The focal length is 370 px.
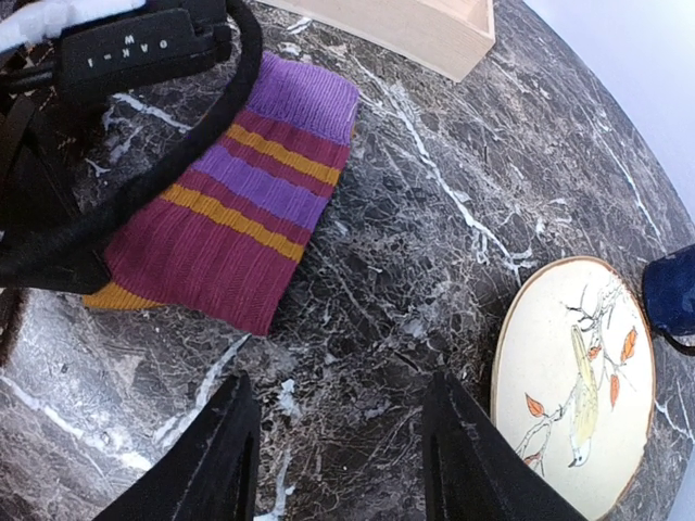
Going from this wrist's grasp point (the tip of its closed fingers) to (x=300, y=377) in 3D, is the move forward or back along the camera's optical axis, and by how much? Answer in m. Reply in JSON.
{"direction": "forward", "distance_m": 0.096}

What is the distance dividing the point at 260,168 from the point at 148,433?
144 millimetres

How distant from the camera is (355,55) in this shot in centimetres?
24.4

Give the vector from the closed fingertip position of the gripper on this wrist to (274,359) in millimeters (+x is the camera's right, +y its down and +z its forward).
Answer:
(-32, 18, 95)

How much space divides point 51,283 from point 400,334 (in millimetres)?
174

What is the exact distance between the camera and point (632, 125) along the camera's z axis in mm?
378

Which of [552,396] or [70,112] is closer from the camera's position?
[70,112]

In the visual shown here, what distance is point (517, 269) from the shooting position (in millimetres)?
235

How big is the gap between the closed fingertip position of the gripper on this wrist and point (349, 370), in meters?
0.107

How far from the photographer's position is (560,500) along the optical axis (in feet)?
0.125

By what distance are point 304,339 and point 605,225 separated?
29.6 cm

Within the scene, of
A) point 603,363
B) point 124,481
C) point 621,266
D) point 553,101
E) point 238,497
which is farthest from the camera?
point 553,101

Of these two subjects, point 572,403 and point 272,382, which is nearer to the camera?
point 272,382

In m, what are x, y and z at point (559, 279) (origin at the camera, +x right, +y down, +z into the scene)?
(0.149, 0.012, 0.218)

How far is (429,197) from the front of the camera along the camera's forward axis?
228mm

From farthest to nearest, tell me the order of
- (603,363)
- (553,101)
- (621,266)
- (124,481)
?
(553,101) > (621,266) > (603,363) > (124,481)

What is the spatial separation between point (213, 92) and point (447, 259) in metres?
0.176

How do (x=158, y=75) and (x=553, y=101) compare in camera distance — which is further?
(x=553, y=101)

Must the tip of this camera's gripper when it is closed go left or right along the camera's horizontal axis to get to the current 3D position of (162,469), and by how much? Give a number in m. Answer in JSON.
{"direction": "left", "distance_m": 0.027}

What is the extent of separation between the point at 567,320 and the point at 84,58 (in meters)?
0.290

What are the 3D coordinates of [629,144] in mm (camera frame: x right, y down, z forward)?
(369, -147, 354)

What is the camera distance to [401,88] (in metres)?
0.247

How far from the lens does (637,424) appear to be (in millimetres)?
215

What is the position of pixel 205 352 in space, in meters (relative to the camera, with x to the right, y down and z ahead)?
(-0.062, 0.043, 0.167)

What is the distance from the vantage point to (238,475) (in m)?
0.069

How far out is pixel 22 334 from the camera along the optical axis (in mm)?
138

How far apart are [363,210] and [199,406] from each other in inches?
5.38
